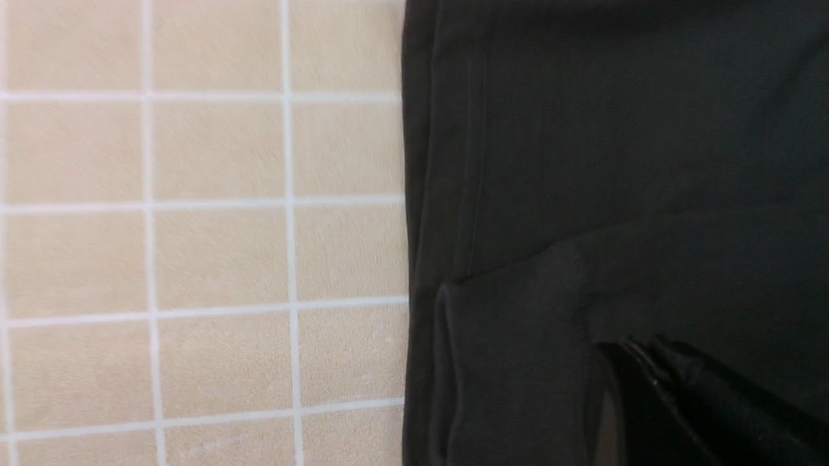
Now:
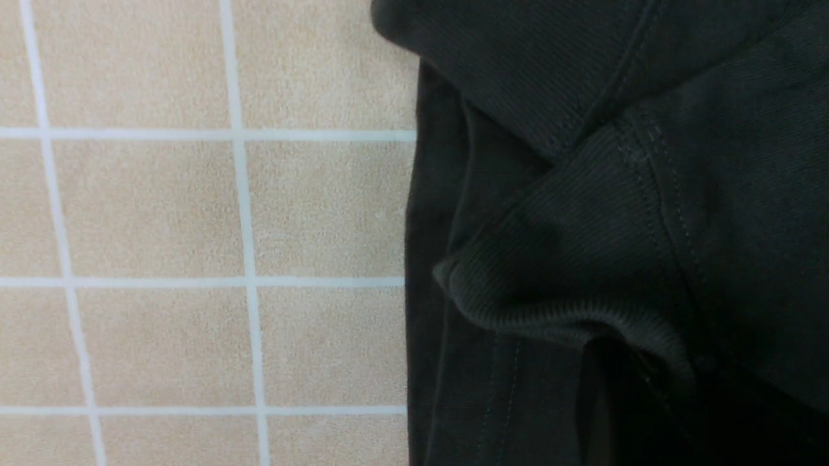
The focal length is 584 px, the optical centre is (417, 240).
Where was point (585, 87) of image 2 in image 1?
out of view
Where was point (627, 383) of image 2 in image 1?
on the gripper
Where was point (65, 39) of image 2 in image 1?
out of view
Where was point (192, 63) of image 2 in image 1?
out of view
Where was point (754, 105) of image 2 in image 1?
out of view
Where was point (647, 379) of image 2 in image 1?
on the gripper
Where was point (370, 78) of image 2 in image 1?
out of view
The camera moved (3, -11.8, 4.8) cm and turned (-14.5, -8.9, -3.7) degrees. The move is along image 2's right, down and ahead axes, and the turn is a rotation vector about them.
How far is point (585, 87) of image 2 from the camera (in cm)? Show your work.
Match in image 1: out of view, so can't triangulate
Depth by eye ≈ 12.7 cm
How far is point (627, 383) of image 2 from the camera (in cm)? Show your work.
Match in image 1: it moves with the camera, so can't triangulate
Depth by eye ≈ 9.5 cm
